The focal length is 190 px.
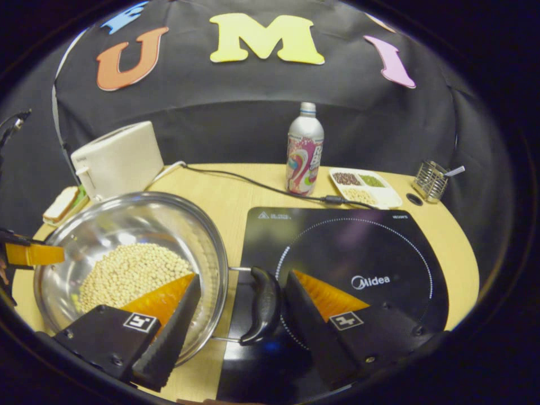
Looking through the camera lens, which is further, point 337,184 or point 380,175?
point 380,175

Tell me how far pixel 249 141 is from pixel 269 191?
0.267 meters

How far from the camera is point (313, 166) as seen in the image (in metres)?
0.331

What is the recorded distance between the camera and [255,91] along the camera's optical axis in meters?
0.452

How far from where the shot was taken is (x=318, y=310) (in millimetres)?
85

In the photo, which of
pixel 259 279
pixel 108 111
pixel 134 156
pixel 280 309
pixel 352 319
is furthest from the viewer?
pixel 108 111

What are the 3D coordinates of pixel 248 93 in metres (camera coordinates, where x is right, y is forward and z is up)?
(-0.048, 0.454, 0.374)

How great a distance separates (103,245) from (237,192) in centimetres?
28.6

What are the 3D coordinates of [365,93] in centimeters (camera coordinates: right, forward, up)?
(34.7, 43.9, 41.6)

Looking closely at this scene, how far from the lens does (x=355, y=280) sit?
0.518 feet

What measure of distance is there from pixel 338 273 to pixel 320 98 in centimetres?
55.1

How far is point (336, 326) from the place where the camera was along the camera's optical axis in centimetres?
6.2

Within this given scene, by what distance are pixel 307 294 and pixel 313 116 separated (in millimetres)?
310

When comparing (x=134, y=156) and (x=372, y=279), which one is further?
(x=134, y=156)

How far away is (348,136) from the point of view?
0.549 m

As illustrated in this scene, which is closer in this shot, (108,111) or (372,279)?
(372,279)

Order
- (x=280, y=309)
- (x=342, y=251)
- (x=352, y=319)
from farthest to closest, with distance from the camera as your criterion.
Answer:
(x=342, y=251) > (x=280, y=309) > (x=352, y=319)

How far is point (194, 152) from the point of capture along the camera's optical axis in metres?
0.556

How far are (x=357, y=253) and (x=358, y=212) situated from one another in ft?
0.279

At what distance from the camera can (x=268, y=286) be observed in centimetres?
13.5

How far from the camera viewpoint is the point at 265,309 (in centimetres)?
11.5

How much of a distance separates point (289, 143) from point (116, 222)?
33.8cm

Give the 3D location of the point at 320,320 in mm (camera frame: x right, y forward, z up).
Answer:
(30, 73, -69)
